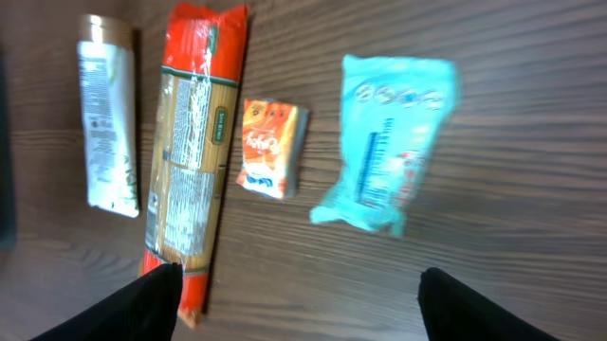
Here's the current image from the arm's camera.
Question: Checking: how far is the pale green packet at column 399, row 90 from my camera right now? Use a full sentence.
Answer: Along the camera's viewing axis, the pale green packet at column 399, row 90 is 206 millimeters out.

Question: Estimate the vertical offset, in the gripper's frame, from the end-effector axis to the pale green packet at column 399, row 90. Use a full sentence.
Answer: In end-effector coordinates, the vertical delta from the gripper's pointing axis to the pale green packet at column 399, row 90 is 34 millimeters up.

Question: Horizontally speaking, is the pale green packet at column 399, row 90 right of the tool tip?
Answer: Yep.

